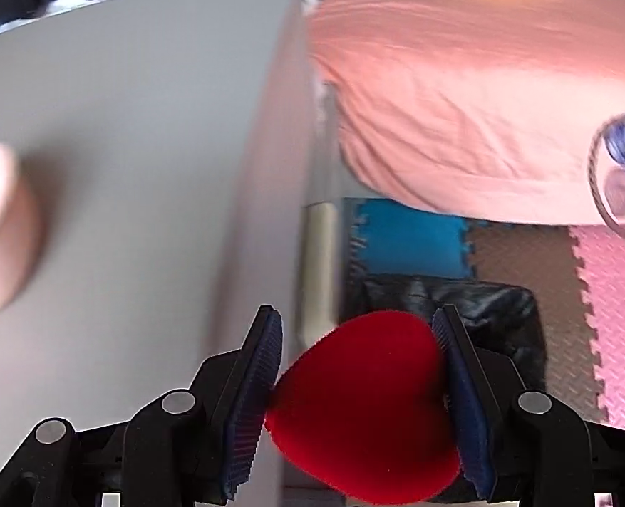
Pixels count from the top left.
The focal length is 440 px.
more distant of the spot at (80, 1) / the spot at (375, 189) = the spot at (375, 189)
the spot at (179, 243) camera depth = 179 millimetres
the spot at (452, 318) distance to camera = 104 millimetres
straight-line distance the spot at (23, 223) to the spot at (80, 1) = 519 millimetres
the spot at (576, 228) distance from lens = 980 millimetres
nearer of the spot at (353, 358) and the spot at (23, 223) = the spot at (353, 358)
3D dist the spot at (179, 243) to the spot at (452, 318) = 119 millimetres
